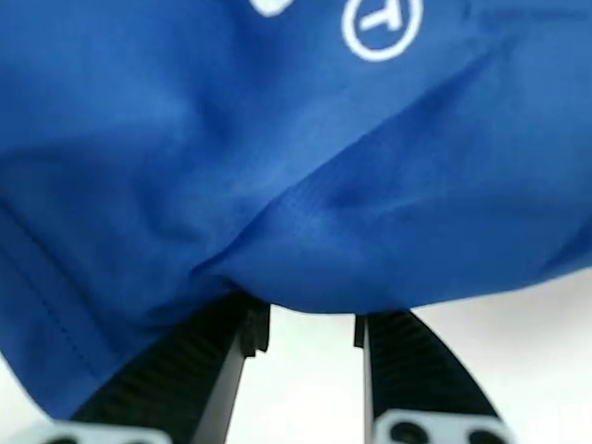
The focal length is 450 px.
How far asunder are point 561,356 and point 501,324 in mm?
29

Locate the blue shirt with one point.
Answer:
[266,136]

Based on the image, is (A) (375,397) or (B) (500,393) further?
(B) (500,393)

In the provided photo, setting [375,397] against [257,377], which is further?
[257,377]

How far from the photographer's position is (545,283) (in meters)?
0.124

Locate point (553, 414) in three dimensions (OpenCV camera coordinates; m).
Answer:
(0.090, 0.068, 0.160)

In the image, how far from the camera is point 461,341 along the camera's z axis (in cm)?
13.5

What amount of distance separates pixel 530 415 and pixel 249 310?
0.113 meters

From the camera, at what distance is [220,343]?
0.334 ft

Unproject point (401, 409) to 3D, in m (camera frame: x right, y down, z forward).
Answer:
(0.019, 0.034, 0.082)

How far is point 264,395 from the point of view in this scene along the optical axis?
0.141 m

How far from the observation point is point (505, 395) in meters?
0.151

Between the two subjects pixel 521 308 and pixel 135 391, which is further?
pixel 521 308

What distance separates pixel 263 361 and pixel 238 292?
2.5 centimetres

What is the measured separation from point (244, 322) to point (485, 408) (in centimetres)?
5.7

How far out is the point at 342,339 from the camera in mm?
130

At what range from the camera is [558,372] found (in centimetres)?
14.7

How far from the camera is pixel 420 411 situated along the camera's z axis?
8.1 cm
